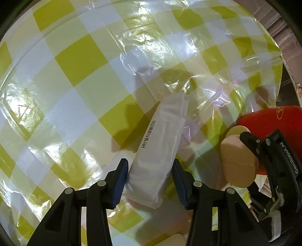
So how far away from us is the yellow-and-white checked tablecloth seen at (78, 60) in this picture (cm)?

11.1

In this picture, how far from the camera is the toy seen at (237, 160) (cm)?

14.0

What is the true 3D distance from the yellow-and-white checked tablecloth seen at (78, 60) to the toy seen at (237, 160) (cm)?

27.2

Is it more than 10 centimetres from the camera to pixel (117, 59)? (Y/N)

Y.

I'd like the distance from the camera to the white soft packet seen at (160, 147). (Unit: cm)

11.1

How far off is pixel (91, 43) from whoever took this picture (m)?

0.110

